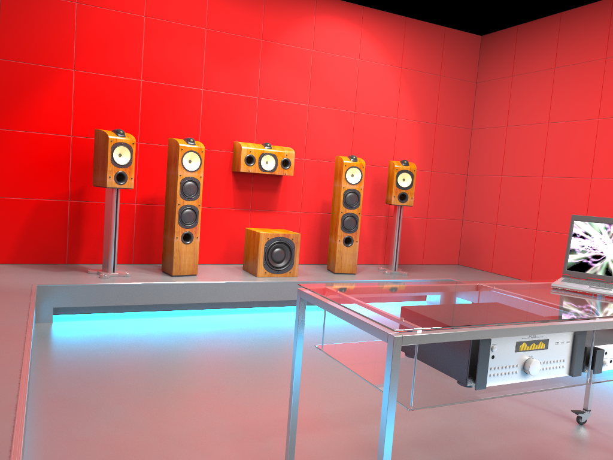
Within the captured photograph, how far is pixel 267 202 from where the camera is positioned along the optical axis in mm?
4863

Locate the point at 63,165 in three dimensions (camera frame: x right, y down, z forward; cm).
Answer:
(-188, -50, 409)

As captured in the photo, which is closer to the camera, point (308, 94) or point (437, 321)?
point (437, 321)

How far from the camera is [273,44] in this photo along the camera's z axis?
186 inches

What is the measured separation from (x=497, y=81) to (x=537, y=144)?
90 centimetres

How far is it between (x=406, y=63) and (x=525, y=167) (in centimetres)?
156

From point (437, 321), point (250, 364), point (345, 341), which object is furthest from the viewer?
point (345, 341)

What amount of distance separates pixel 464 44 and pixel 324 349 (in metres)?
4.83

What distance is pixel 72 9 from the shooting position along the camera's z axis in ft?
13.1

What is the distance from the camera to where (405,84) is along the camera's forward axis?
212 inches

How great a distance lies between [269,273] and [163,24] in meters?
2.19

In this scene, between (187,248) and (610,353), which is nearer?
(610,353)

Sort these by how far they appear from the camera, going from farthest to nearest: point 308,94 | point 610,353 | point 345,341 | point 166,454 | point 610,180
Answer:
1. point 308,94
2. point 610,180
3. point 345,341
4. point 166,454
5. point 610,353

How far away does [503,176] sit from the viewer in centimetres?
539

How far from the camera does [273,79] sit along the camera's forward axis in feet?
15.6

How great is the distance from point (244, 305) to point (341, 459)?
234 cm

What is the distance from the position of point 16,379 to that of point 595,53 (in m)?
4.83

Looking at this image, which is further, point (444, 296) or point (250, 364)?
point (250, 364)

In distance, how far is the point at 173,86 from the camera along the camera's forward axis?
4.39m

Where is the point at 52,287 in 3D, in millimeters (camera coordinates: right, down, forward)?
(-1642, 373, 3431)

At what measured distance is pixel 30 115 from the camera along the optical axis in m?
3.96

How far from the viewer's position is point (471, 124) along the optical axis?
5807mm

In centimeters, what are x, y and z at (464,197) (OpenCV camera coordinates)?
(175, -36, 588)
